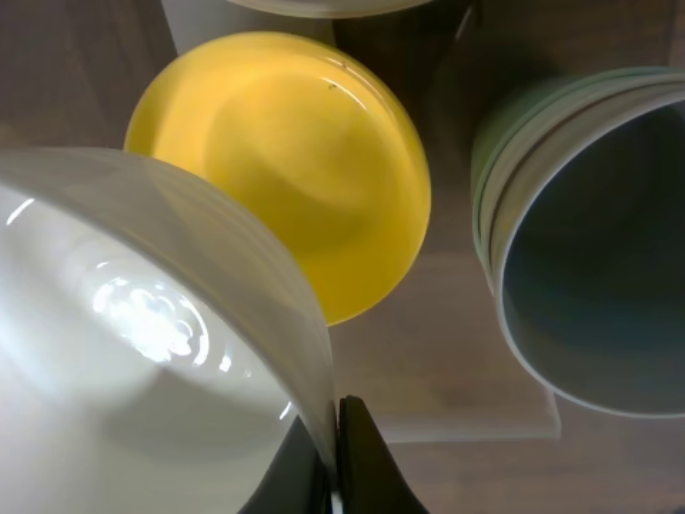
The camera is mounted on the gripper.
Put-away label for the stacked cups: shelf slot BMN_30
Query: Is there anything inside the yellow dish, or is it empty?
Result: It's empty
Query: From this vantage point, how far off is the white bowl at pixel [67, 329]? No need to be exact. Answer in a sentence.
Result: In camera coordinates, the white bowl at pixel [67, 329] has a depth of 5 inches.
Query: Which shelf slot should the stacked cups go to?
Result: BMN_30
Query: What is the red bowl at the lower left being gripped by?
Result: The bowl is white, held by dark gripper fingers
Query: What's the depth of the yellow bowl at pixel [296, 159] in this frame? No need to be exact. Answer in a sentence.
Result: Seen from the camera, the yellow bowl at pixel [296, 159] lies at a depth of 9 inches.
Query: Need to know the nearer one: the spot at pixel [297, 77] or the grey cup at pixel [651, 257]. Answer in a sentence.
Result: When the spot at pixel [297, 77] and the grey cup at pixel [651, 257] are compared by distance to the camera, the closer is the grey cup at pixel [651, 257].
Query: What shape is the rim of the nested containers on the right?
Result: Round
Query: Camera distance of the spot at pixel [528, 381]? No need to be exact. Answer in a sentence.
Result: Relative to the camera, the spot at pixel [528, 381] sits at a depth of 11 inches.
